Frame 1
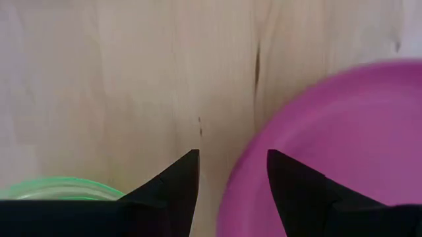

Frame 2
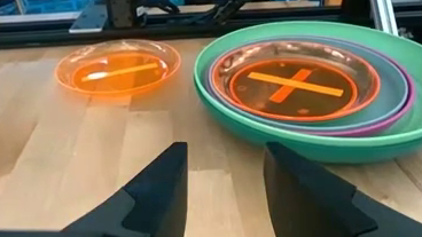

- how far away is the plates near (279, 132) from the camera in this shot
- 28.3 centimeters
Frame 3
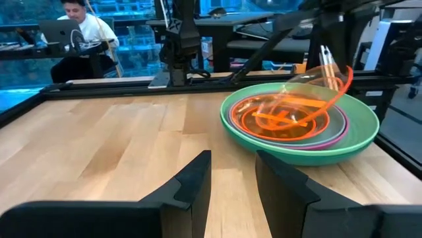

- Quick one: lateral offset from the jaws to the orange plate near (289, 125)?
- 11.0 centimeters right
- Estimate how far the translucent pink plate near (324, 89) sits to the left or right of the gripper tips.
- 20.6 centimeters right
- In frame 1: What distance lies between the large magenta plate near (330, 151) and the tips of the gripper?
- 7.6 centimeters
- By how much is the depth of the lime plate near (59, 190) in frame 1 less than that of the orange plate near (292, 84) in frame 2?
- 22.4 centimeters
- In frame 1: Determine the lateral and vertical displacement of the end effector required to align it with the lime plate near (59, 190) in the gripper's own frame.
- 11.3 centimeters left / 3.7 centimeters down
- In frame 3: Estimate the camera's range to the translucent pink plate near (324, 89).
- 41.5 centimeters
